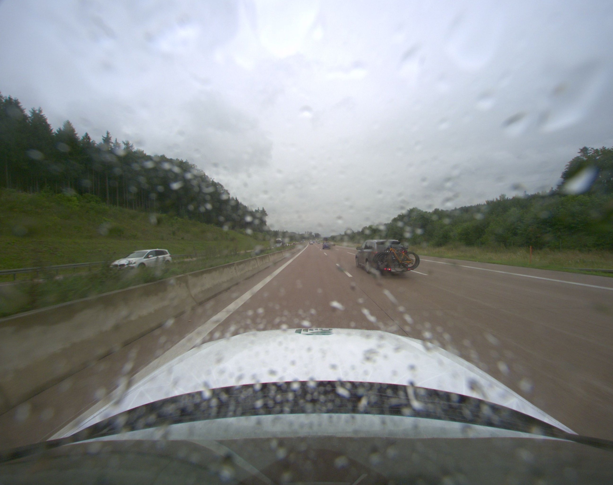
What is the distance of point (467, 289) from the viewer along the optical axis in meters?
7.20

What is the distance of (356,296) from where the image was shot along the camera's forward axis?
21.1ft

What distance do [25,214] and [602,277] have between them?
5507 cm

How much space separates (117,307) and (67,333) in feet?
2.40

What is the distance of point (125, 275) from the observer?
14.7ft

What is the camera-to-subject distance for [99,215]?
4300 centimetres

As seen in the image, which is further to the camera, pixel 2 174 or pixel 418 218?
pixel 418 218

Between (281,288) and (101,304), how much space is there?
4867 millimetres

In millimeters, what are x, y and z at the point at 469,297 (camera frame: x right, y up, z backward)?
(4256, -1494, -6164)

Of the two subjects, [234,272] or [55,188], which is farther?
[55,188]

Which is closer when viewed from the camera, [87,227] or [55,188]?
[87,227]

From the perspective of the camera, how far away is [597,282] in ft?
26.1

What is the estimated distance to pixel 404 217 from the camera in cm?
7490

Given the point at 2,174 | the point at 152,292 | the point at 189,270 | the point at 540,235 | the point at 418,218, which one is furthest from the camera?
the point at 418,218

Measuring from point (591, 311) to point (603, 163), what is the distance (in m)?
71.3

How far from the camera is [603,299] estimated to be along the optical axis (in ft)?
18.6

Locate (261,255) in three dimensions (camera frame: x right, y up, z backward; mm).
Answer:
(-3026, -881, -13981)

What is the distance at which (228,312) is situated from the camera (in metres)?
5.11

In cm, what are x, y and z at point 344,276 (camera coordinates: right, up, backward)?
(145, -152, -988)

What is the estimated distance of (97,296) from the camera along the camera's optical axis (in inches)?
141

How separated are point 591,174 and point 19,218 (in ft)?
337

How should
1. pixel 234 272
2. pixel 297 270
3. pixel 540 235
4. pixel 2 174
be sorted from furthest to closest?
1. pixel 2 174
2. pixel 540 235
3. pixel 297 270
4. pixel 234 272

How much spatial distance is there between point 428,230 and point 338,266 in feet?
182
